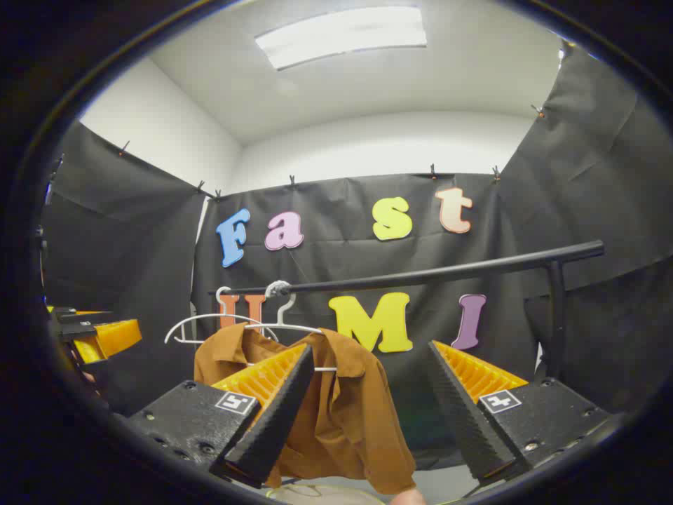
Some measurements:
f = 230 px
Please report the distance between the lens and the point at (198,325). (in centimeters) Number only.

95.3

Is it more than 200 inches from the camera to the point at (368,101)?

No

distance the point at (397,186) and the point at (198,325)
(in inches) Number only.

55.1

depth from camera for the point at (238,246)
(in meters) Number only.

1.184

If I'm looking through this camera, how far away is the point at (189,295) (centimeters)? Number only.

99.8

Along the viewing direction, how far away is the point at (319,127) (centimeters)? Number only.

233.3

